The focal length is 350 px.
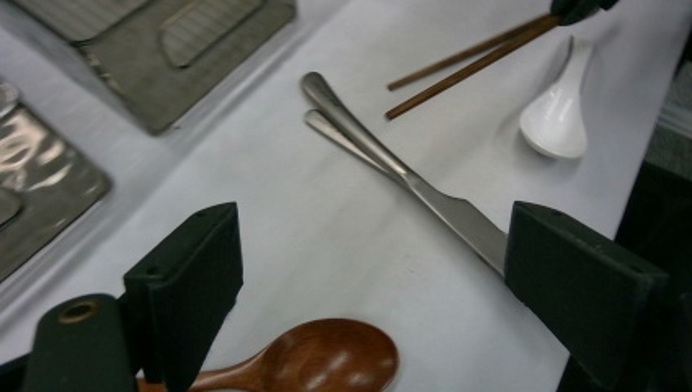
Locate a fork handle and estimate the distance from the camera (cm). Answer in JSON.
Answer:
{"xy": [335, 136], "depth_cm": 23.0}

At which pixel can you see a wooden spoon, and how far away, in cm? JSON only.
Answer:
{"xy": [315, 360], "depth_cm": 16.9}

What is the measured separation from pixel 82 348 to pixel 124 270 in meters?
0.165

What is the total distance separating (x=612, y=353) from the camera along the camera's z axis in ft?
0.219

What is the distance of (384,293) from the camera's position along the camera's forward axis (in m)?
0.193

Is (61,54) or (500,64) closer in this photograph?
(61,54)

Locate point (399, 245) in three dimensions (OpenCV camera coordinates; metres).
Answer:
(0.032, 0.029, 0.204)

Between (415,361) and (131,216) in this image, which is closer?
(415,361)

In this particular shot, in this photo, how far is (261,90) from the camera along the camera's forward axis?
249 mm

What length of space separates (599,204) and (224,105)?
251 millimetres

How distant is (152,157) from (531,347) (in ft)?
0.808

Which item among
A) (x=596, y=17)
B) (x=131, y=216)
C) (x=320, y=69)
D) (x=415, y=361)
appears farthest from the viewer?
(x=596, y=17)

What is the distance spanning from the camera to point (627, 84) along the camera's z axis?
25.9cm

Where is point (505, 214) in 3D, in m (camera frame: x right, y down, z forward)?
(0.097, 0.011, 0.213)

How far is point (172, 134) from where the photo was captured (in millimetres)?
232

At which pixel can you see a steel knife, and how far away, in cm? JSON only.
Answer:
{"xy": [425, 191], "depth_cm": 20.3}

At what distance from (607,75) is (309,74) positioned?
222mm

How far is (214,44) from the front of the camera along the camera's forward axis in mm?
223

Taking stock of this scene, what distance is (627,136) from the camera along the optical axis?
0.239 m

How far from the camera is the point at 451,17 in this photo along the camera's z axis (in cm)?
28.5
